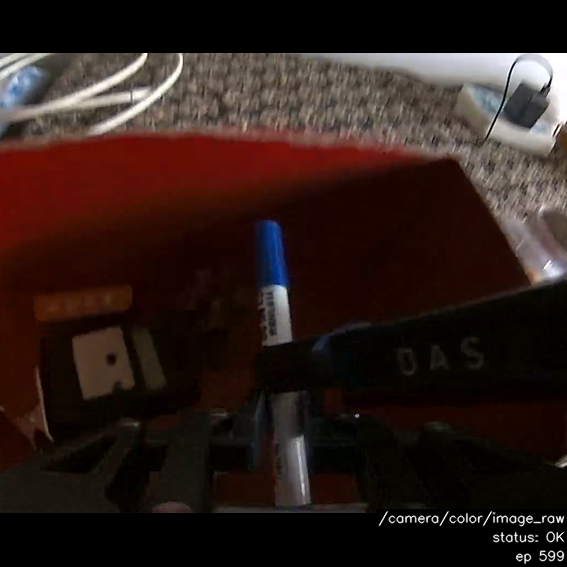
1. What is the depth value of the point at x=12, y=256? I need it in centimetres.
21 cm.
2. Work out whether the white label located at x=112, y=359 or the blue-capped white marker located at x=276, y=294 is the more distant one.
The white label.
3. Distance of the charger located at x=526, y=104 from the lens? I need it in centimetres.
46 cm.
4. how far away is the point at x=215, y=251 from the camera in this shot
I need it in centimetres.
25 cm.
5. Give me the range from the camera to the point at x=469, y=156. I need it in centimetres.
47 cm.
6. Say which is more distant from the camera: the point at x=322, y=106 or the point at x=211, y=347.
The point at x=322, y=106.
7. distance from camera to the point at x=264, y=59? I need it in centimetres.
50 cm.
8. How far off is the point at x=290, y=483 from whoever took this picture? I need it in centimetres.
11 cm.
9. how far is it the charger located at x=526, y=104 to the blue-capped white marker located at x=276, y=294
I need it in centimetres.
53 cm.
